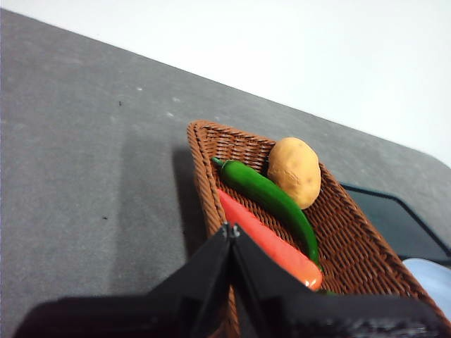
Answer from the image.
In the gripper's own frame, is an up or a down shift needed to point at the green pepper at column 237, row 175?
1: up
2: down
2
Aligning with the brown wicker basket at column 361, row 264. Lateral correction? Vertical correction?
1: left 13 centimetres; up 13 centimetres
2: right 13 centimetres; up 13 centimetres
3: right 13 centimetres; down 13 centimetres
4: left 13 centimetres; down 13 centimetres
3
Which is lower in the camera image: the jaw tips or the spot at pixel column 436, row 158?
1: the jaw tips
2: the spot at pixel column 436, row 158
1
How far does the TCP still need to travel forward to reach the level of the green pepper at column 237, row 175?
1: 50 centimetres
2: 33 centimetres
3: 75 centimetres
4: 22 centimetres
4
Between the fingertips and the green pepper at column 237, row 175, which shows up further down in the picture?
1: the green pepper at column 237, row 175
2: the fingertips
2
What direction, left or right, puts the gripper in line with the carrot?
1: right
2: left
1
